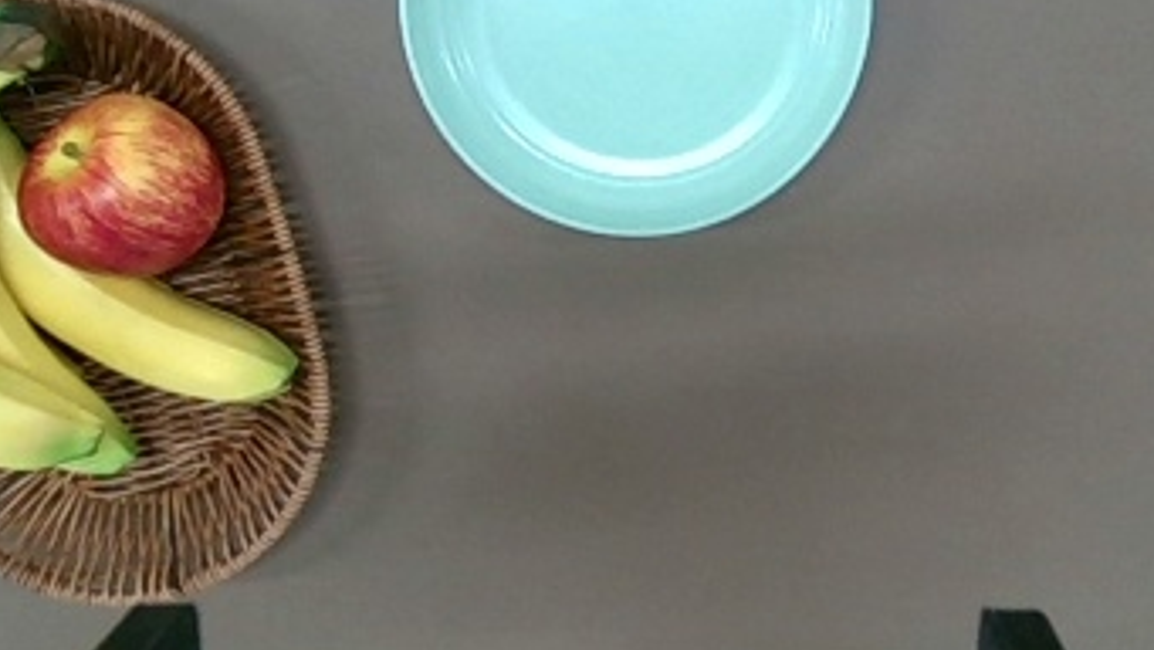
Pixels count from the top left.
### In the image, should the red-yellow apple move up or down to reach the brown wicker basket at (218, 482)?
down

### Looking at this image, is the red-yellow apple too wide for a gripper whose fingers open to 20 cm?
no

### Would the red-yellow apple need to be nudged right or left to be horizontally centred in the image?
right

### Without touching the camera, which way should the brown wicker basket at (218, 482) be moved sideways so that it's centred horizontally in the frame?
right

